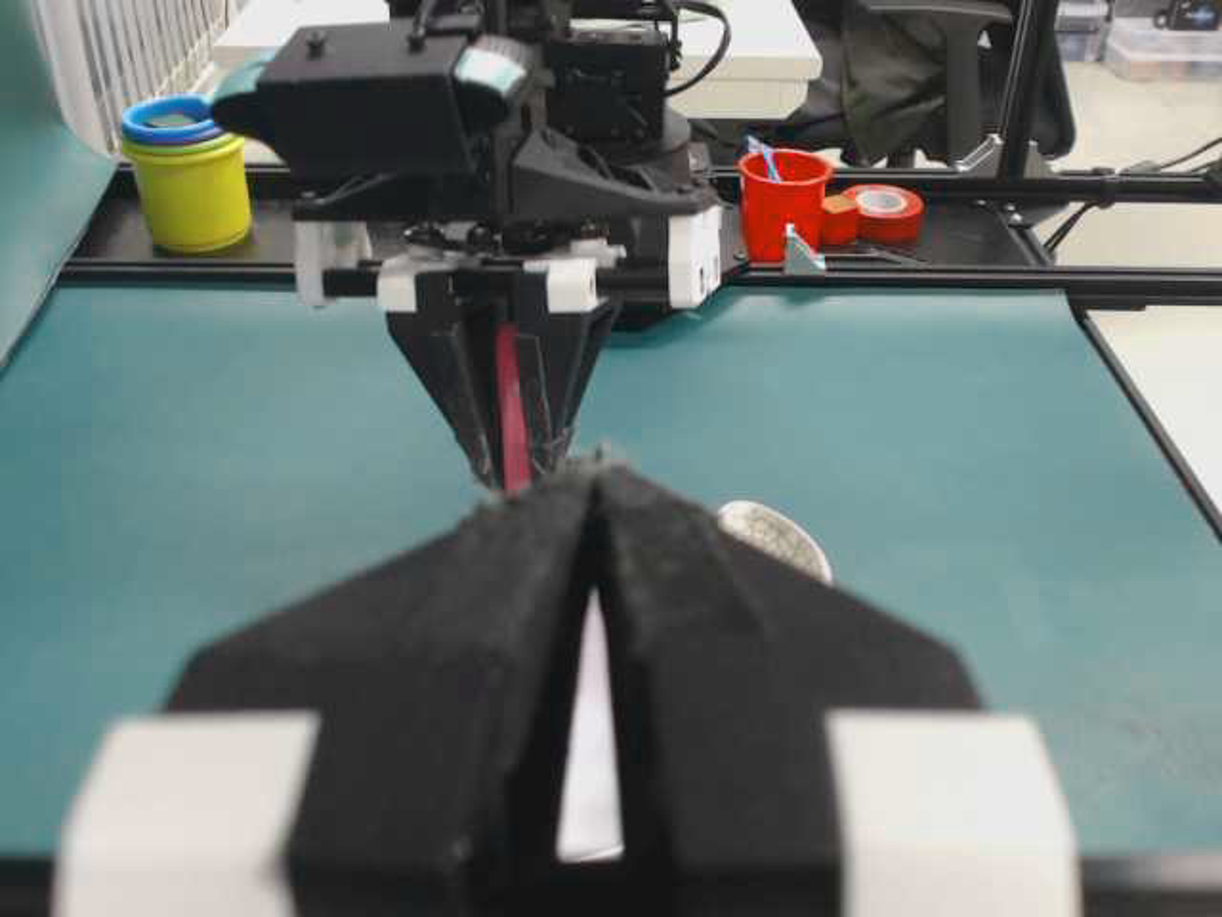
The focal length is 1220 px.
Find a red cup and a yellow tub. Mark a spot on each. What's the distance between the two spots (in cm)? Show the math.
Red cup: at (785, 201), depth ≈ 81.5 cm
Yellow tub: at (189, 182), depth ≈ 79.7 cm
Offset in the image plane ≈ 39.4 cm
Depth offset = 81.5 - 79.7 = 1.8 cm
Straight-line distance = sqrt(offset in the image plane^2 + depth offset^2) = sqrt(39.4^2 + 1.8^2) = 39.4 cm
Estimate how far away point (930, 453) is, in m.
0.643
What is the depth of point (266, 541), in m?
0.577
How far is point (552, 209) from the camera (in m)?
0.369
